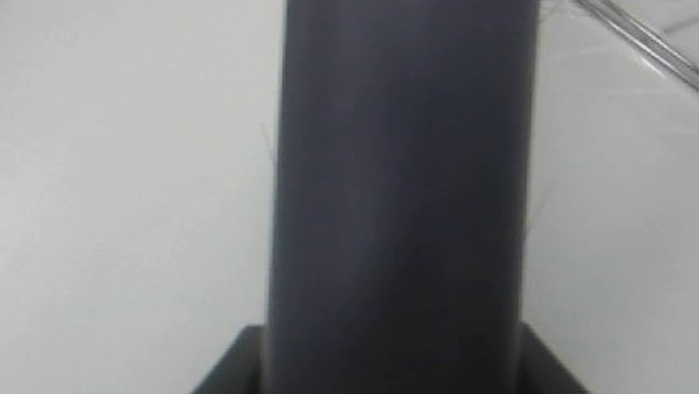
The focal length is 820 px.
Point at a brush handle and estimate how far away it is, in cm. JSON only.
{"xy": [404, 135], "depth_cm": 9.0}
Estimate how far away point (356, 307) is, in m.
0.09
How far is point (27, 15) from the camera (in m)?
0.30
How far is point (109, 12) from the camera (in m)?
0.30
